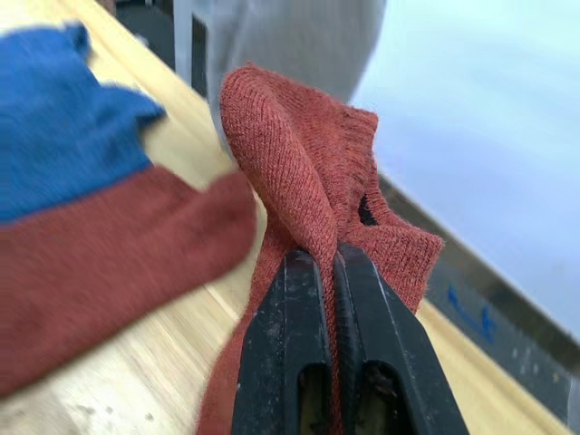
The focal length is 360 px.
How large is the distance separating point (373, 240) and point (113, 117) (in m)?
0.240

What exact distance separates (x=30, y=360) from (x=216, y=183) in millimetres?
137

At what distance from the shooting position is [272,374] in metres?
0.058

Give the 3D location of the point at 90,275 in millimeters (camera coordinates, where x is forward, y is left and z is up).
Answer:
(190, 108, -34)

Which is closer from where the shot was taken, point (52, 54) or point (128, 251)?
point (128, 251)

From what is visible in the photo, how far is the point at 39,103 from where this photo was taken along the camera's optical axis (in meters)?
0.255

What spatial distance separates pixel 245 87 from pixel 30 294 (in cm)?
15.4

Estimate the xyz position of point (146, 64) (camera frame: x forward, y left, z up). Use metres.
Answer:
(0.321, 0.132, 0.136)

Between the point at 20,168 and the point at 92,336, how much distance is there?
0.123 m

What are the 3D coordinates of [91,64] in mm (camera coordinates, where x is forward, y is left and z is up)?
(304, 173, 129)

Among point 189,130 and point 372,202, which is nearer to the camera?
point 372,202

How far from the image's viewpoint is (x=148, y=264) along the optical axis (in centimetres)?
20.5

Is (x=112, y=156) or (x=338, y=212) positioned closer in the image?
(x=338, y=212)

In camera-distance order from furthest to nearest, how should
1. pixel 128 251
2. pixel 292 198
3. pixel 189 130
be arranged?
1. pixel 189 130
2. pixel 128 251
3. pixel 292 198

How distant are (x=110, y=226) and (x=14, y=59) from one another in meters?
0.180

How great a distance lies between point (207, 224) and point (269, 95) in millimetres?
136

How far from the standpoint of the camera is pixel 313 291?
0.072 meters

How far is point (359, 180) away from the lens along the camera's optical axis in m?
0.119

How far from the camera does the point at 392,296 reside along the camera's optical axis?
0.072 meters

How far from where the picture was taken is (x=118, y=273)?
0.643 feet

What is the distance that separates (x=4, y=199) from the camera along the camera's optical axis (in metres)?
0.204

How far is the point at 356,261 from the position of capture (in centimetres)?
8.4

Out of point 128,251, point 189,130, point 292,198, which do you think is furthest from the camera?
point 189,130
